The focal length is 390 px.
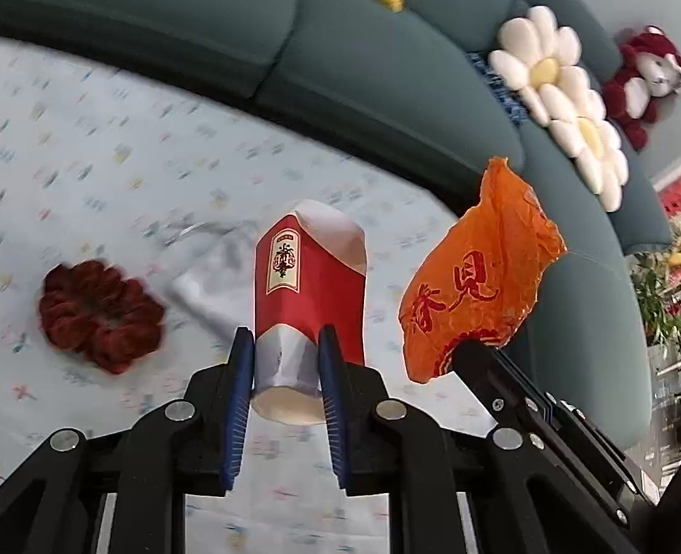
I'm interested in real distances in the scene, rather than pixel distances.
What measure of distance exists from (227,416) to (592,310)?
0.946m

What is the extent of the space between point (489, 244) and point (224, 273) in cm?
20.9

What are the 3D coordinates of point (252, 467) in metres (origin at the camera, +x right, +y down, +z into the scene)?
(-0.059, 0.140, 0.252)

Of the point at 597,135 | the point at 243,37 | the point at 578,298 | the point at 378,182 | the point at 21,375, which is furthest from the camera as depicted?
the point at 597,135

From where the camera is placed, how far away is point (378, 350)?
1.166 ft

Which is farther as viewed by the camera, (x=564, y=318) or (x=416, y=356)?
(x=564, y=318)

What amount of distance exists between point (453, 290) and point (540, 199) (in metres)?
0.891

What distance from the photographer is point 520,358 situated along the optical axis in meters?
0.791

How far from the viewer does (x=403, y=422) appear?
80mm

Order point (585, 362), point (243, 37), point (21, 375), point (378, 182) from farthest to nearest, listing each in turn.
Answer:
point (585, 362) > point (243, 37) > point (378, 182) > point (21, 375)

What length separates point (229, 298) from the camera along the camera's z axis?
0.295 meters

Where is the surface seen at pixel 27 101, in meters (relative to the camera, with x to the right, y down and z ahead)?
(-0.285, -0.157, 0.240)

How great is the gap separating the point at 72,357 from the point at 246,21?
26.10 inches

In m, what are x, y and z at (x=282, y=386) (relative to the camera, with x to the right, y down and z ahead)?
(-0.016, 0.032, 0.110)

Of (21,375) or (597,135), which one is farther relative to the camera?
(597,135)

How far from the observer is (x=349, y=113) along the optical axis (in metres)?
0.754

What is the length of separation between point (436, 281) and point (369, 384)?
0.104 meters

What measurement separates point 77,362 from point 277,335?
18.4 cm

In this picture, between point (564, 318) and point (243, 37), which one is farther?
point (564, 318)

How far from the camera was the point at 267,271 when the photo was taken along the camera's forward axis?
5.38 inches

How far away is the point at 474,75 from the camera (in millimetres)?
955

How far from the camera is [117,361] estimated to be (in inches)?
8.33

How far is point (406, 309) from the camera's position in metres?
0.203
